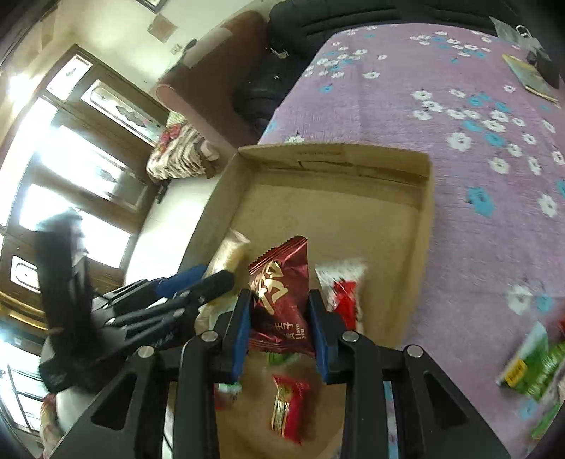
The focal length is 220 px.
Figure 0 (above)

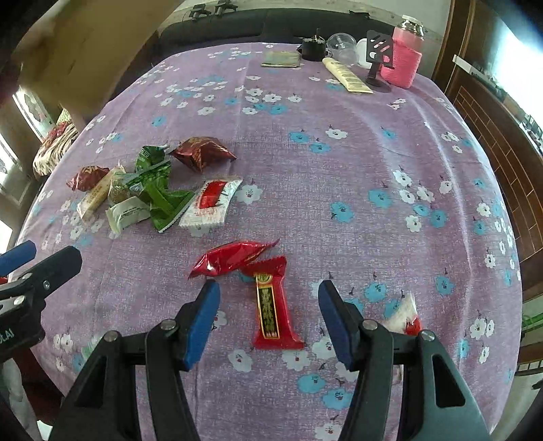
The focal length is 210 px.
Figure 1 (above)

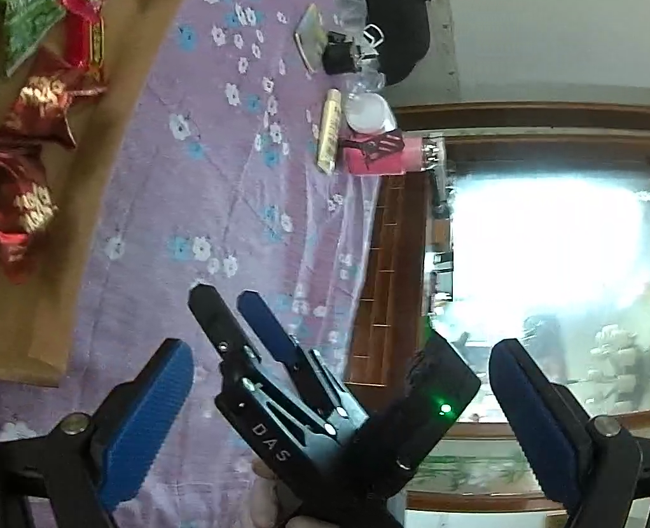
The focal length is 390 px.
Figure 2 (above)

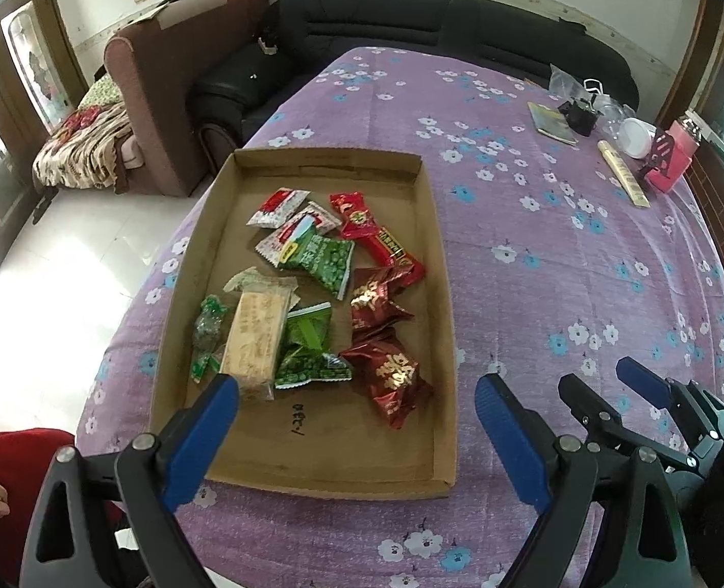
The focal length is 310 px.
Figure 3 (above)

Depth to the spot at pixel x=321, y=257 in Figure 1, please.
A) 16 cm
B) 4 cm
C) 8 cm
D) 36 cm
A
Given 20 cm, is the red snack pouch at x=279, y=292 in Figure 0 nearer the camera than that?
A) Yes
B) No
A
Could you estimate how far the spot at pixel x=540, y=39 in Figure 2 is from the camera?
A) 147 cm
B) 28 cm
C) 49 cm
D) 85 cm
A
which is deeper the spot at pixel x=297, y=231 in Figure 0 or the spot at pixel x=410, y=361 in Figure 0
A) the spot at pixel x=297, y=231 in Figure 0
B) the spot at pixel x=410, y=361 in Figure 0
A
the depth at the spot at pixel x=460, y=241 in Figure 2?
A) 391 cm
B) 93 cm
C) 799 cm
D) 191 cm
D
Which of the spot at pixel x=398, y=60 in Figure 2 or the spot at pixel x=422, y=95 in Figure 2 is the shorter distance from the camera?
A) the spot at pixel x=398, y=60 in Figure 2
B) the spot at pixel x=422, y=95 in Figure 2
A
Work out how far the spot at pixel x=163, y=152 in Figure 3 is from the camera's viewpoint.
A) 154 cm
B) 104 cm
B
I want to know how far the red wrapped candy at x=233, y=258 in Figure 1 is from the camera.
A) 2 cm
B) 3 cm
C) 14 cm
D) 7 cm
C
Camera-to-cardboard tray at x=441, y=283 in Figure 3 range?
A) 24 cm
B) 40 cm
A
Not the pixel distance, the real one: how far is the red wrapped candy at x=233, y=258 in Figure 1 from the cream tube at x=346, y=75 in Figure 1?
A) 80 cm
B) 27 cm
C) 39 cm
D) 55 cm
C
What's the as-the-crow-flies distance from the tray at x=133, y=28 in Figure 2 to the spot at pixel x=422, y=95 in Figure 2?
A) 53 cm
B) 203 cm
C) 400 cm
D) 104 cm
B
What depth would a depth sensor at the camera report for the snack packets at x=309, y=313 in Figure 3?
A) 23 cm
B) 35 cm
A
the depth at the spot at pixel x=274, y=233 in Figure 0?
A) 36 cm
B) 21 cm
B
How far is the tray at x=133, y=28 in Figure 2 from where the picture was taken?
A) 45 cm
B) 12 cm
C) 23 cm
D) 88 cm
C
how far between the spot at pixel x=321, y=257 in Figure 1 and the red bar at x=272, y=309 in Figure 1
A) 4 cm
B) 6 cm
B
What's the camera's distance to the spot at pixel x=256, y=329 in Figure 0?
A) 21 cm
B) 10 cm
B
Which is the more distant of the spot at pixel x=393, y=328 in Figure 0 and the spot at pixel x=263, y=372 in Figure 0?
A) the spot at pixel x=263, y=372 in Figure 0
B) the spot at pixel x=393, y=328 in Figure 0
A
